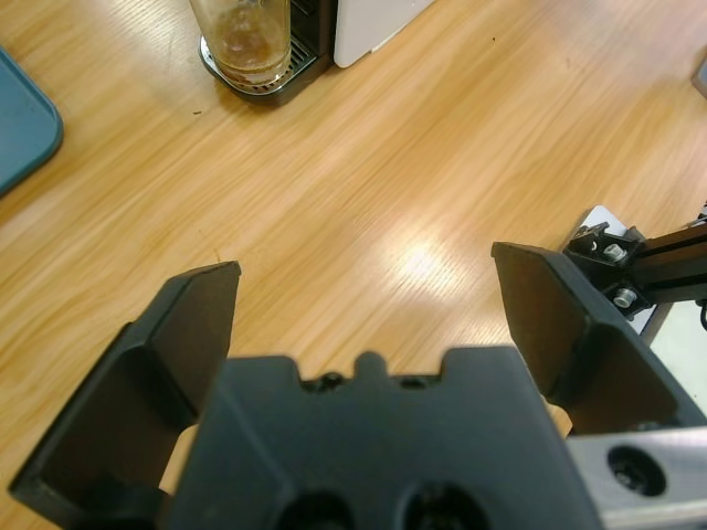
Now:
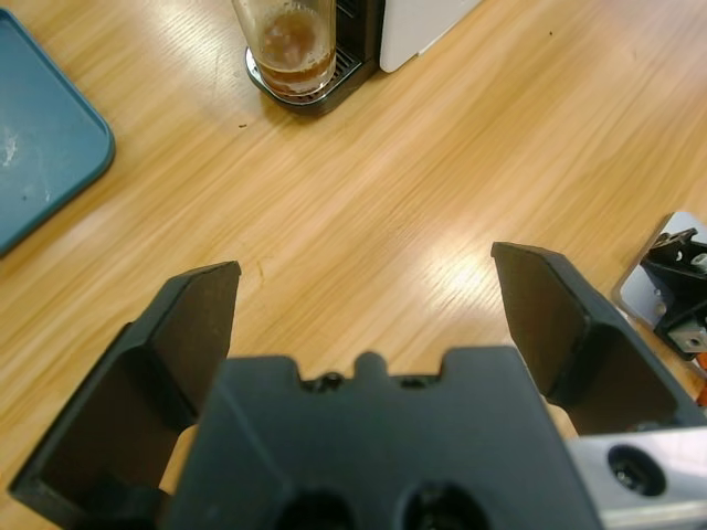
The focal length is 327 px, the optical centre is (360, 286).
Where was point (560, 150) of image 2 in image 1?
[498, 150]
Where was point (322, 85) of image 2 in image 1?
[277, 77]
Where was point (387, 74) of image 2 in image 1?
[341, 69]
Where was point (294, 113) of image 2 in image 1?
[249, 102]
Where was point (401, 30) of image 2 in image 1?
[354, 28]
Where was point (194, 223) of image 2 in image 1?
[149, 210]
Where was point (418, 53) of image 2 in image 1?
[371, 50]
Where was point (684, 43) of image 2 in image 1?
[614, 52]
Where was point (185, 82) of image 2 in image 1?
[136, 65]
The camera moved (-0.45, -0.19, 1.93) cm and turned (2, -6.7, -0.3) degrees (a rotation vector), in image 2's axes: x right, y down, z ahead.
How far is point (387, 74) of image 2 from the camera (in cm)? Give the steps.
Same point in image 1: (341, 69)
Lens distortion: small
Corrected for the turn = (341, 69) rotated by (-2, 6.7, 0.3) degrees = (380, 85)
Parallax in y = 85 - 74 = 11 px
Pixels from centre = 85 - 286 = -201 px
Depth = (focal length * move down - pixels from centre * move ahead) / parallax = (327 * (-0.19) - (-201) * 1.93) / 11 = (-62.13 - (-387.93)) / 11 = 325.8 / 11 = 29.6 cm
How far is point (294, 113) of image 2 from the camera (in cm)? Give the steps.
Same point in image 1: (249, 102)
Lens distortion: small
Corrected for the turn = (249, 102) rotated by (-2, 6.7, 0.3) degrees = (293, 122)
Parallax in y = 122 - 113 = 9 px, too small to triangulate
Depth by eye: about 29.2 cm
